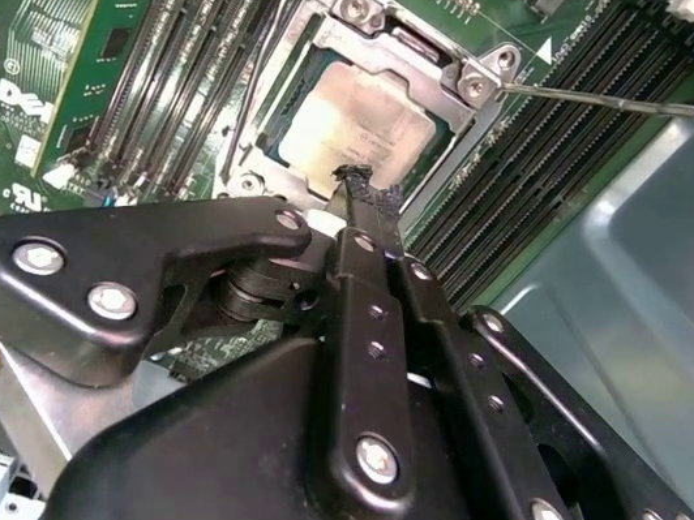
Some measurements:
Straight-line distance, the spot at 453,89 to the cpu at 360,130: 3.3 centimetres.
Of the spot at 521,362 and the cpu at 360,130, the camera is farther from the cpu at 360,130.
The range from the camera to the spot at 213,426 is 6.4 centimetres.
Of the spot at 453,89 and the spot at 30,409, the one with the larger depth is the spot at 453,89.
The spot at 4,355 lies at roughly 6.7 centimetres from the camera.
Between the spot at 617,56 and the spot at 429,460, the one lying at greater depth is the spot at 617,56.
